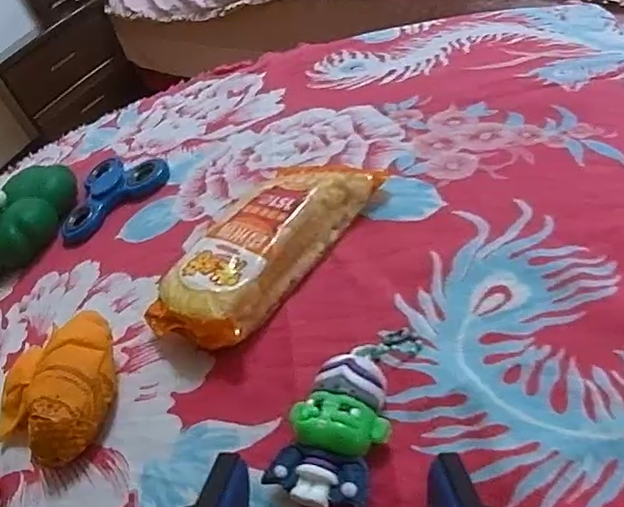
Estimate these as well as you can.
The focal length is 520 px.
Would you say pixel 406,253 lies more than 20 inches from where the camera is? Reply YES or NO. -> NO.
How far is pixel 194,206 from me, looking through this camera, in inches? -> About 10.0 inches from the camera.
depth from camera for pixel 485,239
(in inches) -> Looks like 7.1 inches.
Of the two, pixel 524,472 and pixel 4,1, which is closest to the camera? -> Pixel 524,472 is nearer the lens.
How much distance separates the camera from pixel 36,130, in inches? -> About 59.1 inches.
